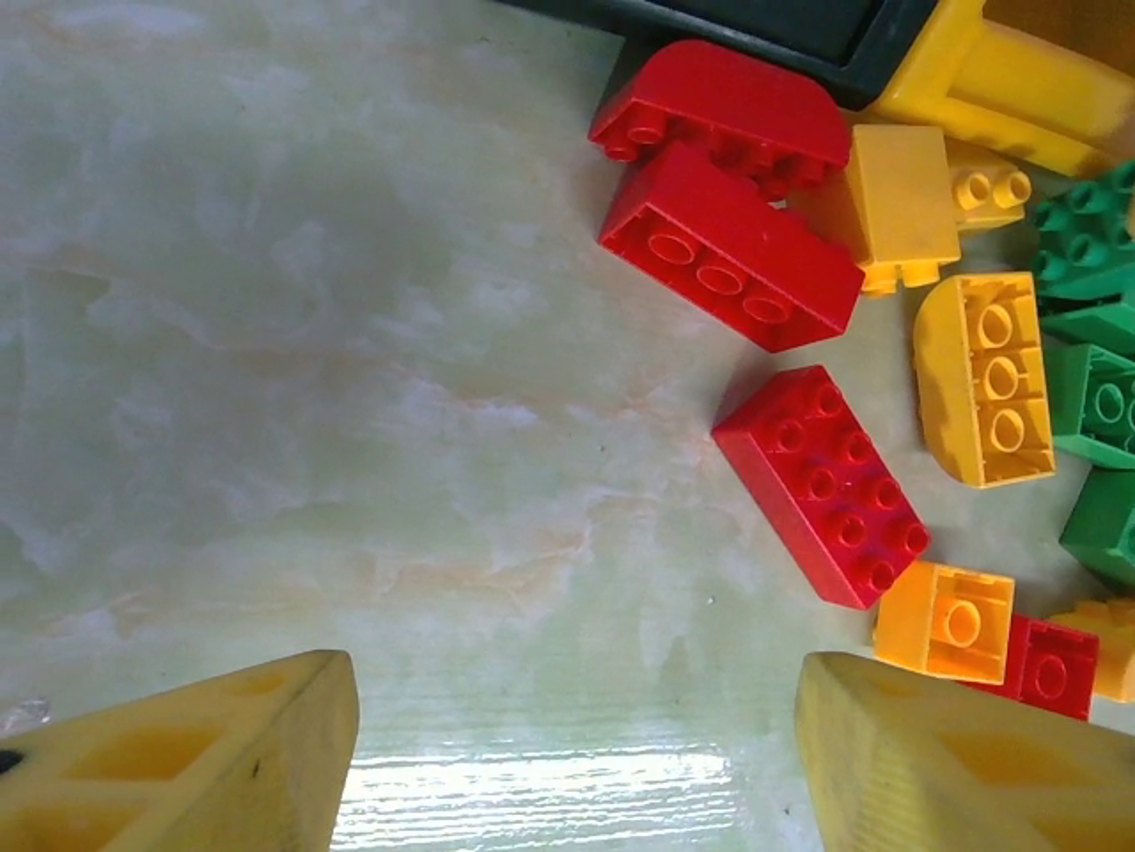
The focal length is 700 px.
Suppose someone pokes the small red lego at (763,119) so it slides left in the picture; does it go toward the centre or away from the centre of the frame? toward the centre
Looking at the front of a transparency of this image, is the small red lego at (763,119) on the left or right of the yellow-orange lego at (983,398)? left
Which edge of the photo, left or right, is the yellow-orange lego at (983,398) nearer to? right
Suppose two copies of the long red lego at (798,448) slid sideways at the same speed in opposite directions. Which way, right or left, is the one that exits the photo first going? right
